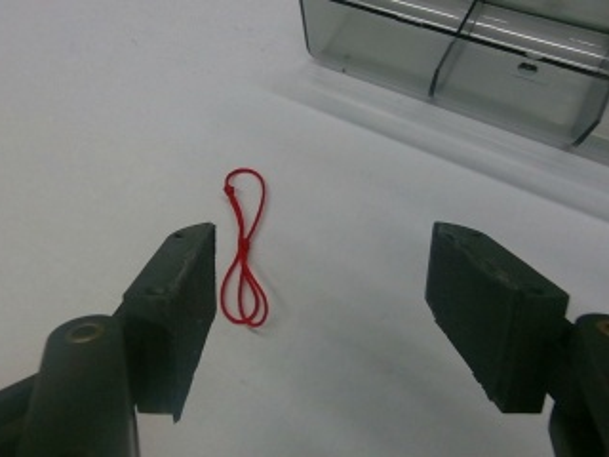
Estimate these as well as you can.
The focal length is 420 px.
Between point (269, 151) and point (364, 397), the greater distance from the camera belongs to point (269, 151).
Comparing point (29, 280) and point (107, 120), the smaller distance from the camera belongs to point (29, 280).
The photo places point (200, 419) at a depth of 15 cm.
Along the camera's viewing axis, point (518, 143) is 18 cm out.
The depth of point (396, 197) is 17 cm.
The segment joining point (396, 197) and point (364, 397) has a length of 8 cm.
